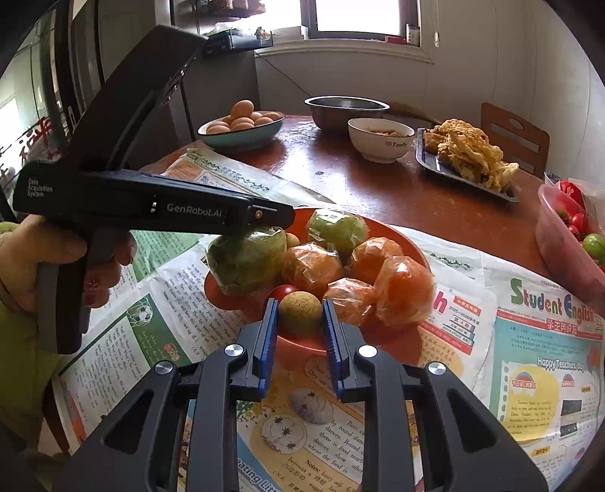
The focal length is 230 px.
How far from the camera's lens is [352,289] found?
141 millimetres

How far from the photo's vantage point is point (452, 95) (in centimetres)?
76.7

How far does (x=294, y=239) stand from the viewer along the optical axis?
0.614 feet

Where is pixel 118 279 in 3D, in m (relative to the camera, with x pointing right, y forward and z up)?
(-0.107, 0.106, -0.018)

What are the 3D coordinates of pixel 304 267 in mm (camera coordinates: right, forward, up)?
(4, 159, -12)

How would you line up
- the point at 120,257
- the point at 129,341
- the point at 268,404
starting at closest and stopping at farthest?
the point at 120,257
the point at 268,404
the point at 129,341

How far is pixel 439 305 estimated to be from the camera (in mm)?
164

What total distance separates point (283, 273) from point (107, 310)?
193 mm

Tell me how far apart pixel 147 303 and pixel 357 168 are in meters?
0.332

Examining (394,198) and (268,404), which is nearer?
(268,404)

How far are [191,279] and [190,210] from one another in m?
0.130

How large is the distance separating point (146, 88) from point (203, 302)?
16.1cm

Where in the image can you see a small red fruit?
[284, 291]

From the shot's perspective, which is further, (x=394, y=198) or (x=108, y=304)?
(x=394, y=198)

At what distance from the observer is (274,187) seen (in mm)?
287

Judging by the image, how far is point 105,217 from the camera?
2.61 inches

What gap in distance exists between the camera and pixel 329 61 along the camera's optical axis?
2.848ft

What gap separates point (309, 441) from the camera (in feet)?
0.346

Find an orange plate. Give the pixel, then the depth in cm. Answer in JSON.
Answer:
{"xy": [412, 250], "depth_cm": 17.7}
